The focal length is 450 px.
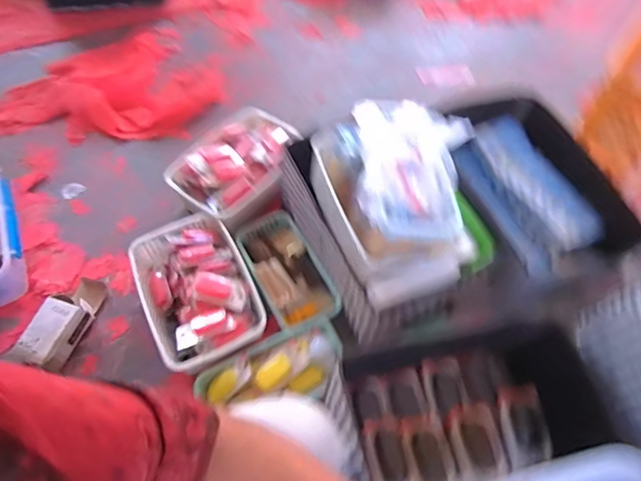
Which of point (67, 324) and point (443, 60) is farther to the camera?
point (443, 60)

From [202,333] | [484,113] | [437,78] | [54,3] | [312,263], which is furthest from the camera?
[54,3]

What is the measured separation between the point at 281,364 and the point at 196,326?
176 mm

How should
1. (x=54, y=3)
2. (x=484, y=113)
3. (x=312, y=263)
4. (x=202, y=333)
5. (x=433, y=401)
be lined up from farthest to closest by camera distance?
(x=54, y=3)
(x=484, y=113)
(x=312, y=263)
(x=202, y=333)
(x=433, y=401)

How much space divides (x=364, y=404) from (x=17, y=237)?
0.829m

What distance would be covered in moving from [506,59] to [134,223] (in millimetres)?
1088

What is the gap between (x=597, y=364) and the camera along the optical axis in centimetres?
67.0

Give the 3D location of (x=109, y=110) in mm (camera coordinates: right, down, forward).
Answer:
(-556, -342, 1202)

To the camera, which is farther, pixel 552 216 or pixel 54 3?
pixel 54 3

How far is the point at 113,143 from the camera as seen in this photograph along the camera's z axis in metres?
1.186

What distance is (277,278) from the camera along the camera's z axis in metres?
0.897

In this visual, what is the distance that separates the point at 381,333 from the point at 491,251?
0.263 metres

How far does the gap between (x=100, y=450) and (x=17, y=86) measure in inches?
54.37

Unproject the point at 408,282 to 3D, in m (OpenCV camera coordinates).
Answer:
(0.142, 0.067, 0.719)

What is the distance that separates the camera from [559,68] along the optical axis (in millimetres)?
1225

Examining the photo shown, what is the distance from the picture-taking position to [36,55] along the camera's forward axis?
1412 millimetres

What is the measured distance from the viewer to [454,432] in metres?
0.599

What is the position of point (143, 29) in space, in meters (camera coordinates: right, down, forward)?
(-0.551, -0.656, 1.415)

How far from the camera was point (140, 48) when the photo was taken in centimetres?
134.8

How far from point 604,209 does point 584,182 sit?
3.44 inches

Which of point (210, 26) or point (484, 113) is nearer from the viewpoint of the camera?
point (484, 113)

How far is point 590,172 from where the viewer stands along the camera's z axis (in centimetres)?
93.1

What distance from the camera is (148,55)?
4.369 ft
